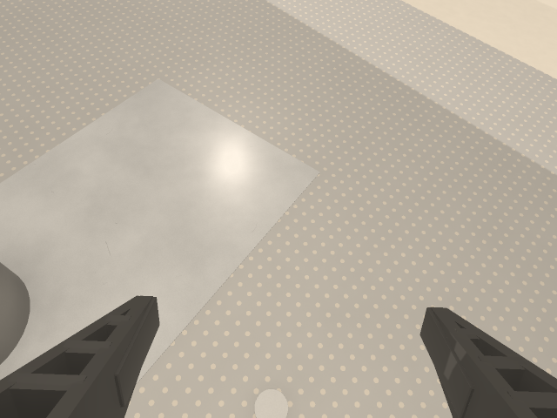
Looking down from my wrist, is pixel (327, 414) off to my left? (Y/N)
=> N
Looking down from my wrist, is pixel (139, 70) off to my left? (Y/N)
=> Y
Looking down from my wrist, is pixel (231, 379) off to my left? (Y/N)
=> Y
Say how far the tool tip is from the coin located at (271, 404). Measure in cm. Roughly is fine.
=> Around 20 cm to the coin located at (271, 404).
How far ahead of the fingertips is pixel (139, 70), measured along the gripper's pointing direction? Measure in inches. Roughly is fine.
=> I'd say 16 in.
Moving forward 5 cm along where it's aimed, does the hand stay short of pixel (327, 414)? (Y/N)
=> Y
